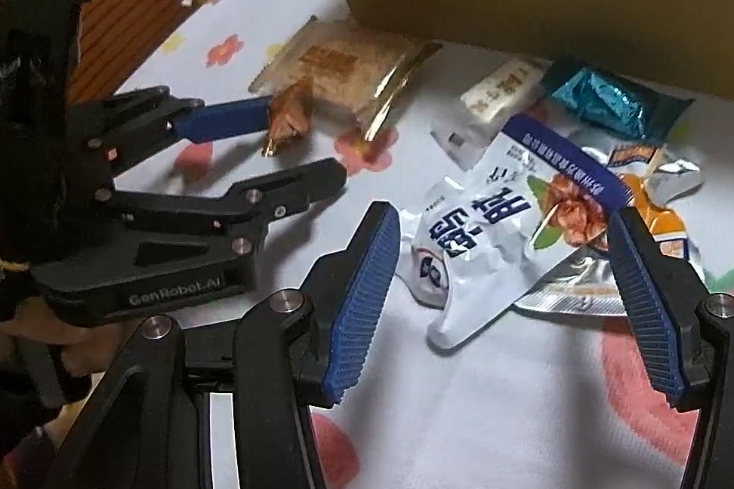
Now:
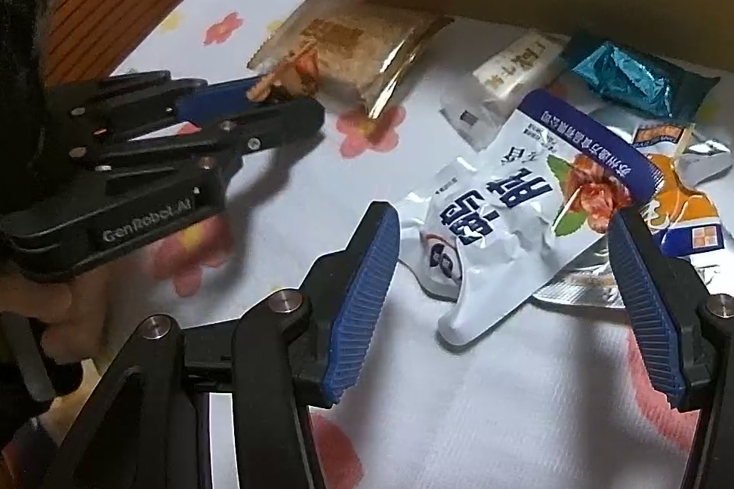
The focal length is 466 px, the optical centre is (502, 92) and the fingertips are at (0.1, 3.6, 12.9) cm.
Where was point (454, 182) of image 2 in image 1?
[442, 200]
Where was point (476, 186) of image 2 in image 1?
[462, 203]
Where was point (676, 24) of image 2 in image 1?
[652, 49]
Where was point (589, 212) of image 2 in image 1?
[565, 227]
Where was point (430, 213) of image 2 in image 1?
[420, 229]
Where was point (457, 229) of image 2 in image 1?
[444, 243]
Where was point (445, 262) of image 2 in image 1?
[433, 273]
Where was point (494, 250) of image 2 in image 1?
[478, 263]
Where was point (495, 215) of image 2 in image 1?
[479, 230]
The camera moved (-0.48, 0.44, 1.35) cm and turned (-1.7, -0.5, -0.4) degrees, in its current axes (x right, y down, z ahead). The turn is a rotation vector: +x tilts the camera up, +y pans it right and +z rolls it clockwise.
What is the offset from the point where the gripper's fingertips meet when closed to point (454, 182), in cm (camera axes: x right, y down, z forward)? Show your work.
Same point in image 1: (442, 200)
Lens distortion: small
Without the rotation = (442, 200) rotated by (1.7, 0.5, 0.4) degrees = (446, 185)
Parallax in x = 446 - 454 = -8 px, too small to triangulate
Estimated depth ~ 16.5 cm
Right of the camera = (x - centre x) * depth / focal length = (454 - 502) * 16.5 / 466 = -1.7 cm
Down from the camera = (y - centre y) * depth / focal length = (182 - 92) * 16.5 / 466 = 3.2 cm
Offset = (right, down, depth) - fingertips = (-1.7, 3.2, 16.5) - (0.1, 3.6, 12.9) = (-1.8, -0.4, 3.6) cm
Between the fingers? no
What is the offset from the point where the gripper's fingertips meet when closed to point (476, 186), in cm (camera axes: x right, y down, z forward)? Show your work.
Same point in image 1: (462, 203)
Lens distortion: too large to triangulate
Estimated depth ~ 15.5 cm
Right of the camera = (x - centre x) * depth / focal length = (476 - 502) * 15.5 / 466 = -0.9 cm
Down from the camera = (y - centre y) * depth / focal length = (186 - 92) * 15.5 / 466 = 3.1 cm
Offset = (right, down, depth) - fingertips = (-0.9, 3.1, 15.5) - (0.1, 3.6, 12.9) = (-1.0, -0.5, 2.6) cm
Between the fingers? no
